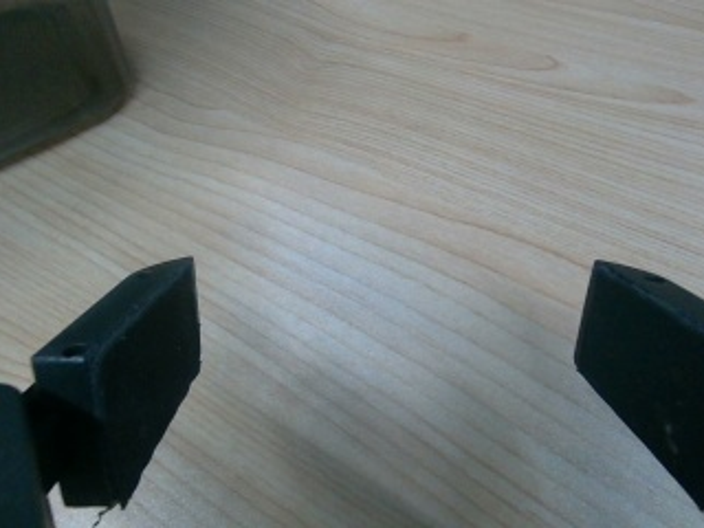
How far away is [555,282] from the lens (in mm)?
141

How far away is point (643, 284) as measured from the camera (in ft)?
0.265

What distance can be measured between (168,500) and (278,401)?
1.33 inches

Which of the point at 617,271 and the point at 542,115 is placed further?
the point at 542,115

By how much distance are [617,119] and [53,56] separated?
0.800 feet

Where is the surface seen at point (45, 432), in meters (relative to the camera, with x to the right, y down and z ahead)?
(-0.040, 0.022, 0.060)

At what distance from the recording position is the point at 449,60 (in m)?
0.205

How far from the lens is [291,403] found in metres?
0.123

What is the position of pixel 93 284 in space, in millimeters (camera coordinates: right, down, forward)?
(-80, 7, 146)

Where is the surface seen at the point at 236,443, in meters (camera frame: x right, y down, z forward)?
(-0.029, 0.045, 0.118)

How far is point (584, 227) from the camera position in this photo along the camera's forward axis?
15.2 centimetres

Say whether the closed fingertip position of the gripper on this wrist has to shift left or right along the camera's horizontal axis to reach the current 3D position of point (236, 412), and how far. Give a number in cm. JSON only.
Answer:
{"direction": "left", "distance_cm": 3.6}

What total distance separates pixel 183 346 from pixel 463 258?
0.299 ft

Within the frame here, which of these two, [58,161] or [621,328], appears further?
[58,161]

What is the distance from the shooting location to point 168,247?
0.503 feet

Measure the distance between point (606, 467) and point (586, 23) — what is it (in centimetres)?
19.4

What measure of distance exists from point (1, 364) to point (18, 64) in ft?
0.508

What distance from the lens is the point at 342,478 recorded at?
0.113 m

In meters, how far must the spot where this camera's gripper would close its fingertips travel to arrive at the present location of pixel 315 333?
0.030

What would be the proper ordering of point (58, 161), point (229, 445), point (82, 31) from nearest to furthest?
point (229, 445) < point (58, 161) < point (82, 31)

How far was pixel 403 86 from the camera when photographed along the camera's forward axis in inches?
7.72

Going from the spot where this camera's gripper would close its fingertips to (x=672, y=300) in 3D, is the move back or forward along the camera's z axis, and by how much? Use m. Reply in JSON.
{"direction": "back", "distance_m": 0.037}

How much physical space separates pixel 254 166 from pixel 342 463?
4.22 inches

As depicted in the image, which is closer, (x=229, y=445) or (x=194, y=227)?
(x=229, y=445)

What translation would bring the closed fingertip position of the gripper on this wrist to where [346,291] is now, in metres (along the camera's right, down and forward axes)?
(-0.008, 0.002, 0.029)

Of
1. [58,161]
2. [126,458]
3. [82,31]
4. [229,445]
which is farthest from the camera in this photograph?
[82,31]

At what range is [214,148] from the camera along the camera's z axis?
0.179 m
